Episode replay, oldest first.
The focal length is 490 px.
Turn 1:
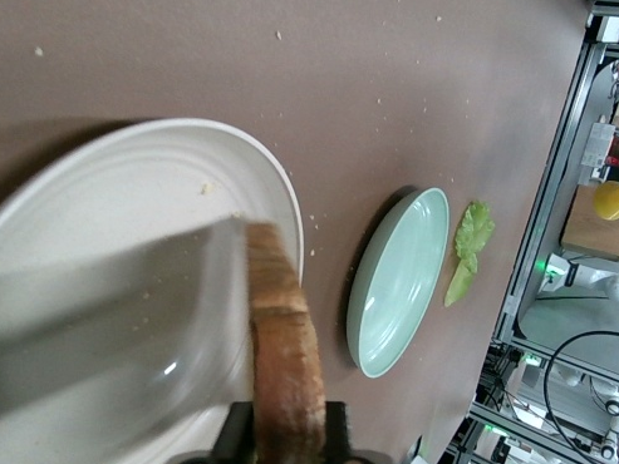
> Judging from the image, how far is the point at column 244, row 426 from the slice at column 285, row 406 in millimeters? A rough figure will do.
16 millimetres
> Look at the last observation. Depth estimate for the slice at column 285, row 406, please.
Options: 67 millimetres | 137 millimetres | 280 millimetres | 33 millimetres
137 millimetres
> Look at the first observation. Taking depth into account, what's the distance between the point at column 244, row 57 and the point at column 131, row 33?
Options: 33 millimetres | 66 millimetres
66 millimetres
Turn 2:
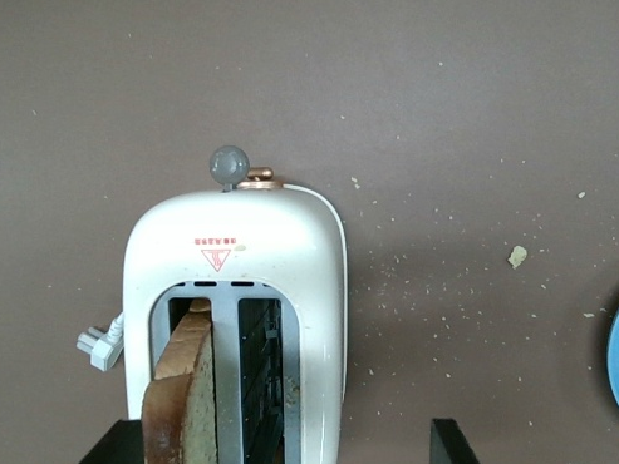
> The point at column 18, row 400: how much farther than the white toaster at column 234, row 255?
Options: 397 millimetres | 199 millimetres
199 millimetres
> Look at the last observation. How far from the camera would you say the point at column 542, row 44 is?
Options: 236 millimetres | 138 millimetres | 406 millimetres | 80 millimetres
406 millimetres
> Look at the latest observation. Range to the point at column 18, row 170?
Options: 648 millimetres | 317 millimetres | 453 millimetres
453 millimetres
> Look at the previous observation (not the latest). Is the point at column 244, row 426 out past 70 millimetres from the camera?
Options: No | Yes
Yes
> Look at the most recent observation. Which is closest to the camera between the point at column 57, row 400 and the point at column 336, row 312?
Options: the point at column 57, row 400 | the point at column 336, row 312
the point at column 336, row 312
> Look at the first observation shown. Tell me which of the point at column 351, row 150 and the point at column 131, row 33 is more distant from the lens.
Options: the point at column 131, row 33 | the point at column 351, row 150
the point at column 351, row 150
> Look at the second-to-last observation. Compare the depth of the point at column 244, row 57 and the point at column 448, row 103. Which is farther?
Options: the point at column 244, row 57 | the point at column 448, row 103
the point at column 448, row 103
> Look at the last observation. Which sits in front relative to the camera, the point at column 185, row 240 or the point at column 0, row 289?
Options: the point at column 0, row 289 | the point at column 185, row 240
the point at column 185, row 240
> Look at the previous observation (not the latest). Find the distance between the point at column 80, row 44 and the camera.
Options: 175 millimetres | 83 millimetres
175 millimetres
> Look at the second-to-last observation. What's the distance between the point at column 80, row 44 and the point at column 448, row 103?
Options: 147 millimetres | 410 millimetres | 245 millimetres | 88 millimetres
410 millimetres
